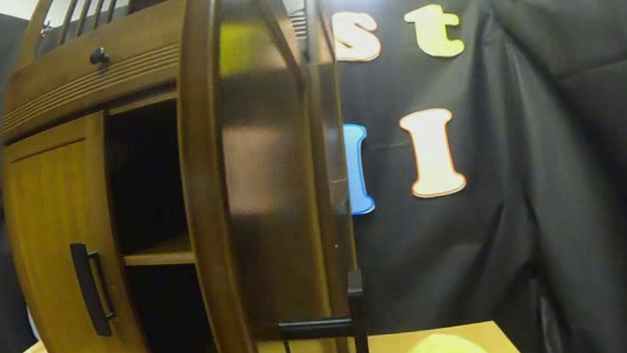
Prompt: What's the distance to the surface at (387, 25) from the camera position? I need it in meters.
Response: 1.207 meters.

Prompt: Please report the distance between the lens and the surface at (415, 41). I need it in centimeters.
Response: 119.7 centimeters.

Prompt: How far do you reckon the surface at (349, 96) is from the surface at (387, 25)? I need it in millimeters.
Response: 372 millimeters.

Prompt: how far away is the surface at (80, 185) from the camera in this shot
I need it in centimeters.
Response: 40.7 centimeters.

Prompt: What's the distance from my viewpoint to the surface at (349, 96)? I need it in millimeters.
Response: 1163 millimeters.

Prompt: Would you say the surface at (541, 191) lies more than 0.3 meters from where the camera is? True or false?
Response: True.

